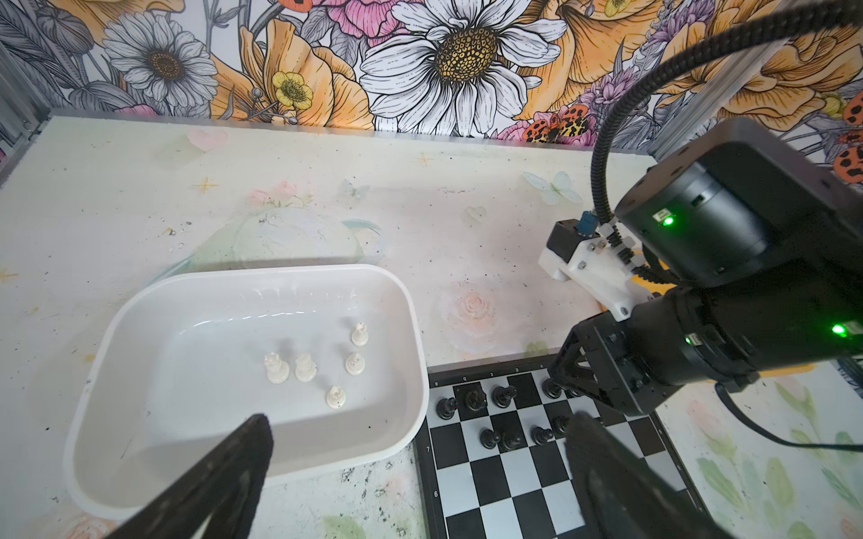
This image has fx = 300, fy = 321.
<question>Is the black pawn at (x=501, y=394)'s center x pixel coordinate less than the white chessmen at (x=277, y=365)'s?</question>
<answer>No.</answer>
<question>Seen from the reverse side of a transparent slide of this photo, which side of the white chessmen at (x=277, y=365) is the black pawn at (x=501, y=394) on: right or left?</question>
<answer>Left.</answer>
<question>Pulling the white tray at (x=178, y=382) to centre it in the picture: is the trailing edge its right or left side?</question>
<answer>Left.</answer>
